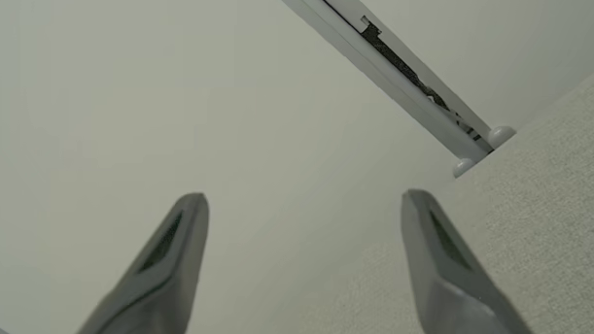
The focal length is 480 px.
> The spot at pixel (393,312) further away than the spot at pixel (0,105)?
No.
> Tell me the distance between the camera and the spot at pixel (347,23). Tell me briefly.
Maybe 68.3cm.
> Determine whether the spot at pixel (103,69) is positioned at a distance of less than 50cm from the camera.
No.
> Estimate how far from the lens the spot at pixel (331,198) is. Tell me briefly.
Close to 80.7cm.
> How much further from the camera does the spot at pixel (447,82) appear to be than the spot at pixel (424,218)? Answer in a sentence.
My estimate is 60.2cm.
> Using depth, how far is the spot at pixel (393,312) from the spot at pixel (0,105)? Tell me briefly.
approx 75.5cm
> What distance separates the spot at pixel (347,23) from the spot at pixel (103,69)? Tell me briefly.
Around 38.8cm.
